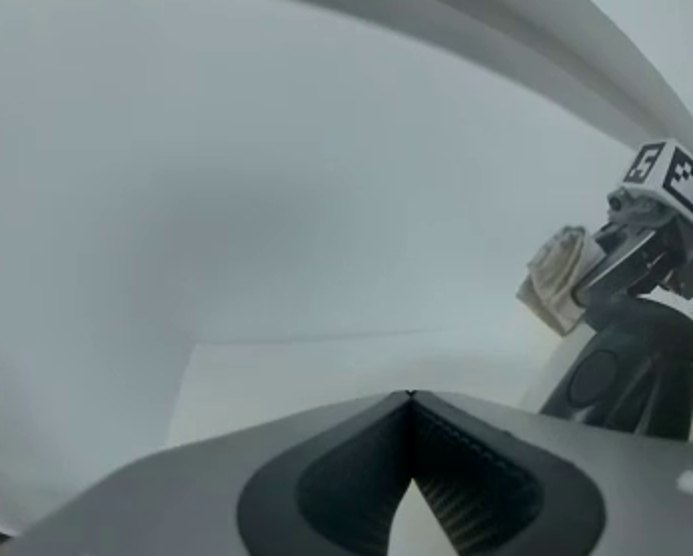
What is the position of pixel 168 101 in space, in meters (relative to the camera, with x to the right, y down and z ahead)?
(-0.267, -0.242, 0.377)

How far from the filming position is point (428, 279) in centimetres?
56.1

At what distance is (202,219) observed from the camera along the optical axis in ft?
1.447

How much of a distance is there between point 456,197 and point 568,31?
466 mm

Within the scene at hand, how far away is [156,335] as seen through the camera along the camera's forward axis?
0.475m

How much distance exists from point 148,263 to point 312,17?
0.446m

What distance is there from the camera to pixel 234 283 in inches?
18.94

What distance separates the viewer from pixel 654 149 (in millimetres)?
185

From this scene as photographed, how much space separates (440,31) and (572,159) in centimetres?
44.6

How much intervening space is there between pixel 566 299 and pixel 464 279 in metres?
0.360

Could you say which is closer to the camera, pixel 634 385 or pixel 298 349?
pixel 634 385

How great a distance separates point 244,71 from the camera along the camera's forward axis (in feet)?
1.262

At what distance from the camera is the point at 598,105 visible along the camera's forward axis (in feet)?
1.743

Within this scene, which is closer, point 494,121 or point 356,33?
point 356,33

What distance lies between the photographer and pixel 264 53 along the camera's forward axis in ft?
1.250

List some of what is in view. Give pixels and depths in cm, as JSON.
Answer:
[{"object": "kettle", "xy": [632, 365], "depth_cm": 9.8}, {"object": "cloth", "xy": [550, 283], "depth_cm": 23.3}]

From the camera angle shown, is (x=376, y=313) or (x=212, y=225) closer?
(x=212, y=225)

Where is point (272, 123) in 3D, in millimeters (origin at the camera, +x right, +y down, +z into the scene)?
(-117, -225, 418)
